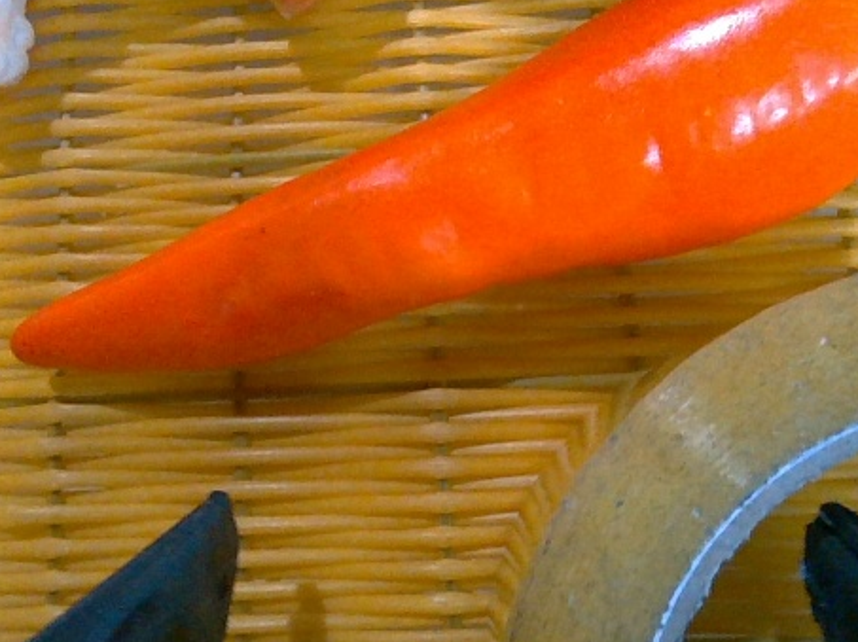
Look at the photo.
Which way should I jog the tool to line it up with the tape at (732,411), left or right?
Confirmed: right.

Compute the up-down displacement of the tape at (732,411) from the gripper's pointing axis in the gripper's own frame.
The tape at (732,411) is 26 millimeters up.

